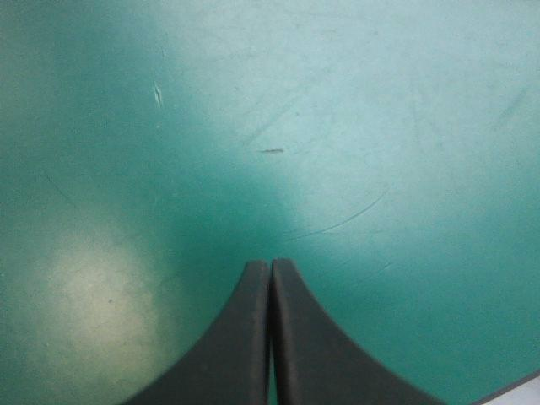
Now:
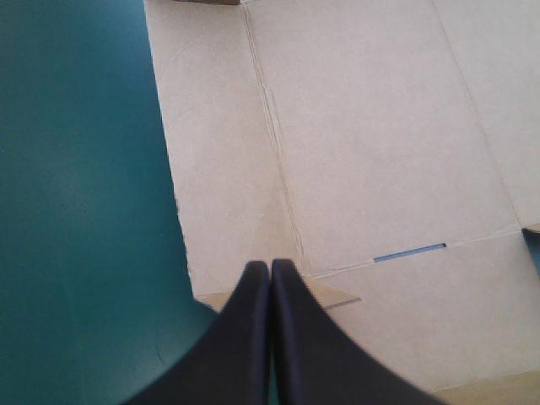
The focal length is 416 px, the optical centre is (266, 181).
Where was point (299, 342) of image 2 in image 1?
on the gripper
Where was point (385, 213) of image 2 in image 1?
out of view
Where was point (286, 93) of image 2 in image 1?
out of view
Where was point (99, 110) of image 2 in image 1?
out of view
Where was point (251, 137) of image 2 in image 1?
out of view
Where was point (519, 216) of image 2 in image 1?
out of view
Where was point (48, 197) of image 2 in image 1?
out of view
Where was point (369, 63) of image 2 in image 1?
out of view
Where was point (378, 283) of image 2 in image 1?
[357, 29]
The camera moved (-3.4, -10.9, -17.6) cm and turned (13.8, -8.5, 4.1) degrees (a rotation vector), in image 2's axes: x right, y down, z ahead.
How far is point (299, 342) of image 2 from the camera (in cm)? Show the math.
Match in image 1: it moves with the camera, so can't triangulate
Estimated depth ≈ 7.6 cm
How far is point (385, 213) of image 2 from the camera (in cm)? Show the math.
Match in image 1: out of view, so can't triangulate
Estimated depth ≈ 36.1 cm
